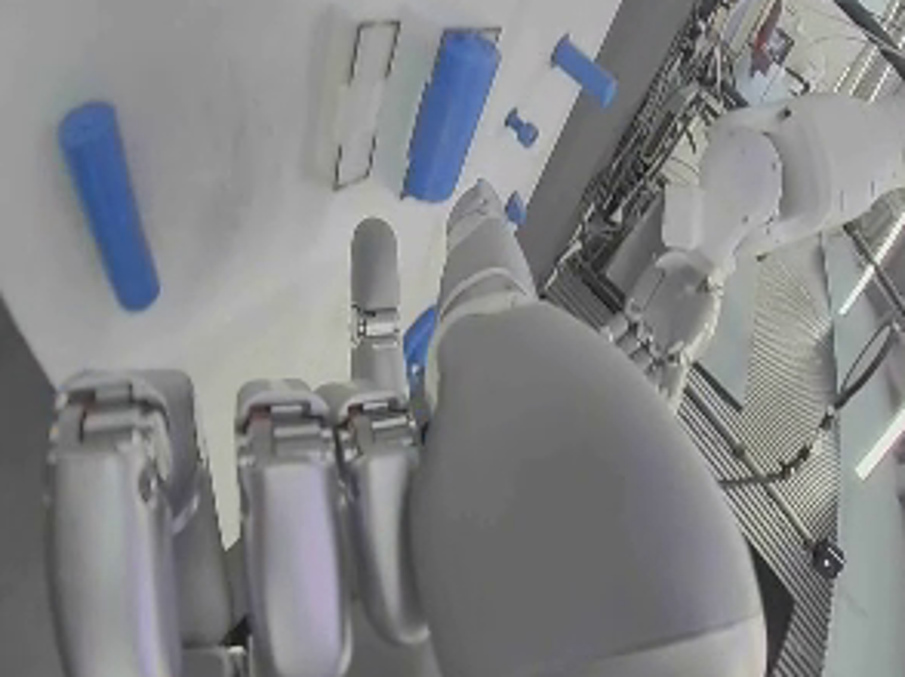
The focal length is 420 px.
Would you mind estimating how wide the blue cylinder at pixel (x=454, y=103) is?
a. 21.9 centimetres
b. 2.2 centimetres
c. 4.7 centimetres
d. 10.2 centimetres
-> b
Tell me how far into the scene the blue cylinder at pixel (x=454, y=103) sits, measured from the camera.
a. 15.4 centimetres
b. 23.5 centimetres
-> a
